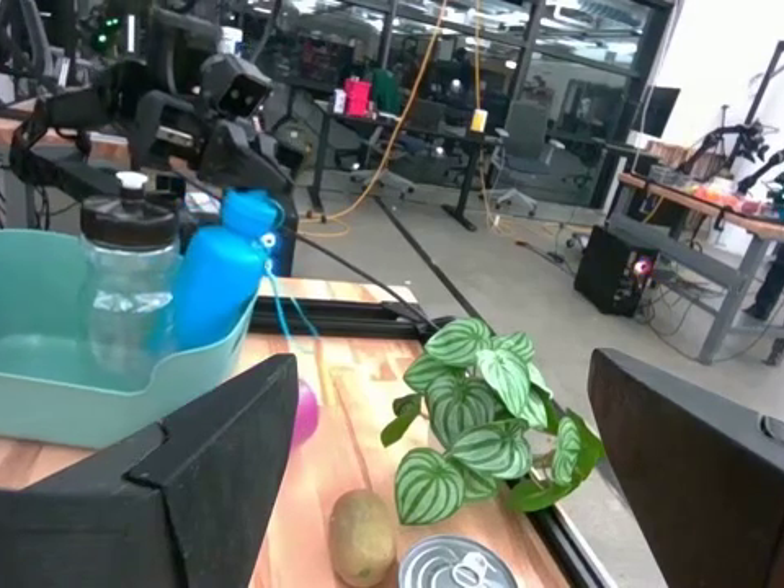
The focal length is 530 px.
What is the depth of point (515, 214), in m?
5.304
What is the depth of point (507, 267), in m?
3.875
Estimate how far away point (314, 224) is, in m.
3.775
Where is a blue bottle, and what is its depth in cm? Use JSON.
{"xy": [221, 270], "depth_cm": 47.0}
